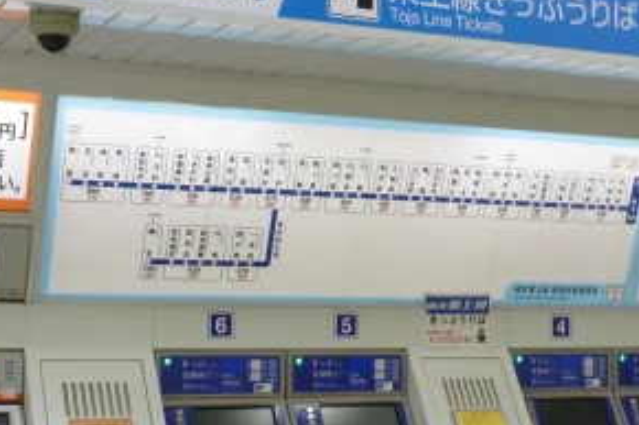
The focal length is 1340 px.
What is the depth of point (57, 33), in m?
3.78
